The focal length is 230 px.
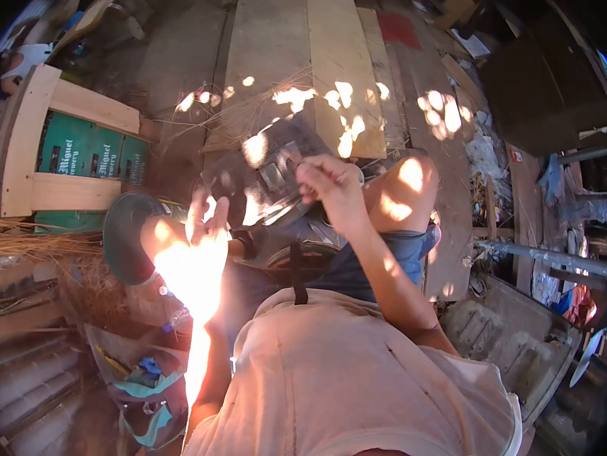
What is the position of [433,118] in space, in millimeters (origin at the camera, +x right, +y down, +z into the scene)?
(617, -527, 897)

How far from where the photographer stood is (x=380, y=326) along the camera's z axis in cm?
32.4

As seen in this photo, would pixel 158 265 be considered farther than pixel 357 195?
Yes

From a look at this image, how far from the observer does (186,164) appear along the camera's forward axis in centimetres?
90.7

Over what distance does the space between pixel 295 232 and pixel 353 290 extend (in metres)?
0.48

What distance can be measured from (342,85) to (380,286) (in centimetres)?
86.9

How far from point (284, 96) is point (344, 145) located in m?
0.33

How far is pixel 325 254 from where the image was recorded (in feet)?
1.87

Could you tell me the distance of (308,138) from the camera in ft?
1.53

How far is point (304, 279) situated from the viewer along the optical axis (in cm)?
49.2

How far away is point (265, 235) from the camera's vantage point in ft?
2.97

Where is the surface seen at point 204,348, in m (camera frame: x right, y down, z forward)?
(-0.153, 0.185, 0.304)

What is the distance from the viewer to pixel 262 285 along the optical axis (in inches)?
19.48

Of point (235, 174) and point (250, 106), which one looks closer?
point (235, 174)

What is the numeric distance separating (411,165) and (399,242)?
15.2 cm

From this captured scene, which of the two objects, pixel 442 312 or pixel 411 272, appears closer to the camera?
pixel 411 272

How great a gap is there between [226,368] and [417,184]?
48.3 cm

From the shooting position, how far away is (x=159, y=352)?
2.320ft

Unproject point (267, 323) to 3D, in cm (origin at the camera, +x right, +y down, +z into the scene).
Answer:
(-5.7, 15.4, 35.3)

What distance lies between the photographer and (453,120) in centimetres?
89.6

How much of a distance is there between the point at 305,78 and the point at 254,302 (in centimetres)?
90.5

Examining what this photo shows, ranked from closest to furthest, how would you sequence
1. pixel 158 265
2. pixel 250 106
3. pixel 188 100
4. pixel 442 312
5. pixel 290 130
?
pixel 158 265 → pixel 290 130 → pixel 250 106 → pixel 188 100 → pixel 442 312

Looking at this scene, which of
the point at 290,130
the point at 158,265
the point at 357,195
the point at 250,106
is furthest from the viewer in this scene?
the point at 250,106
